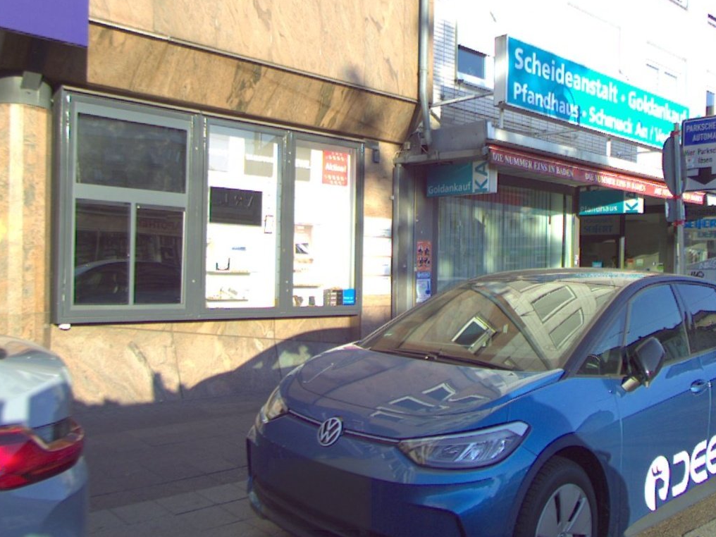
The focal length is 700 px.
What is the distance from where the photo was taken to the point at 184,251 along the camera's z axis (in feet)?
24.2

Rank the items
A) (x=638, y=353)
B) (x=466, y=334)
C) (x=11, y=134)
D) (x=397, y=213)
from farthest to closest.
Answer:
1. (x=397, y=213)
2. (x=11, y=134)
3. (x=466, y=334)
4. (x=638, y=353)

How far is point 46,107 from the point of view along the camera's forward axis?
649cm

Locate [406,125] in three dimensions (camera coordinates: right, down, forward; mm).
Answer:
(657, -1853, 9492)

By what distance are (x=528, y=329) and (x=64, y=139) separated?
4.60 meters

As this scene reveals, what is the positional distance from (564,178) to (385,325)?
8.73 m

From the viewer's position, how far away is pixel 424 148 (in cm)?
927

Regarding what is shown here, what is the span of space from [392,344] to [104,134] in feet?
14.0

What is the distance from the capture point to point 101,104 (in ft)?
22.4

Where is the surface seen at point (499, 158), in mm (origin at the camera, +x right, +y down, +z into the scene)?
(1794, -1350, 8993)

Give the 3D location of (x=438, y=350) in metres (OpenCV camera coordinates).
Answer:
(0.44, 0.43, 3.83)

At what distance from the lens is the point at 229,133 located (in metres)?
8.07

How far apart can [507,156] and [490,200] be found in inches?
93.1

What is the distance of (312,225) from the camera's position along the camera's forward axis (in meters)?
8.95

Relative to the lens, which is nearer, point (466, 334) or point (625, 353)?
point (625, 353)

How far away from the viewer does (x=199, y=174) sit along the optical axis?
7599 mm

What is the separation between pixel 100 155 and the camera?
687 centimetres

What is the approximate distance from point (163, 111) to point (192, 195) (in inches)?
35.1

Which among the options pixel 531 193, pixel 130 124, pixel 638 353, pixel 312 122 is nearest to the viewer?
pixel 638 353

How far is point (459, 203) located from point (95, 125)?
5817 mm

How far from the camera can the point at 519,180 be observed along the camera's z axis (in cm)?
1152

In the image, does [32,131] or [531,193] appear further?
[531,193]

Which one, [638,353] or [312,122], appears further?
[312,122]
